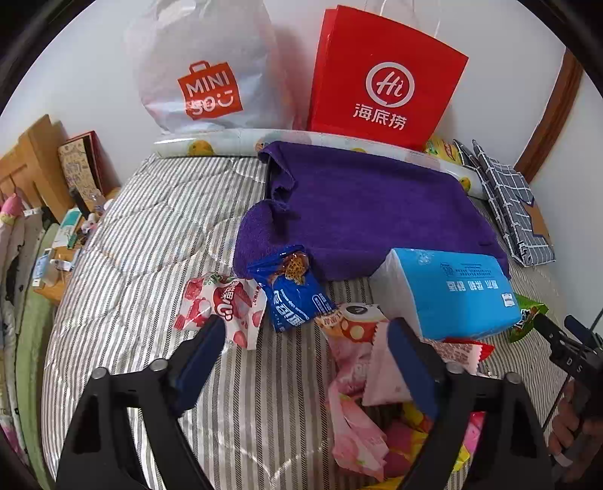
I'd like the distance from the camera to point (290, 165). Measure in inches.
12.6in.
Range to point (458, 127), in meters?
0.425m.
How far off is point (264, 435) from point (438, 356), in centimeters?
13.2cm.
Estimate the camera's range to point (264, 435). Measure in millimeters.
128mm.
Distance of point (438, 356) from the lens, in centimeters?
7.5cm.
